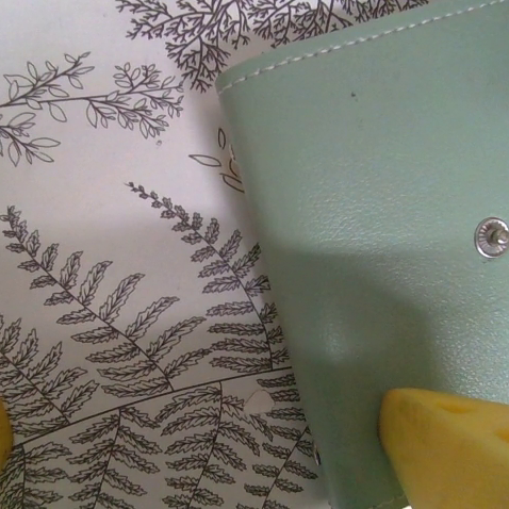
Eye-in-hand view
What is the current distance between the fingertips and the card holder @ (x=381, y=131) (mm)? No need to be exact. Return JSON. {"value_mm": 70}
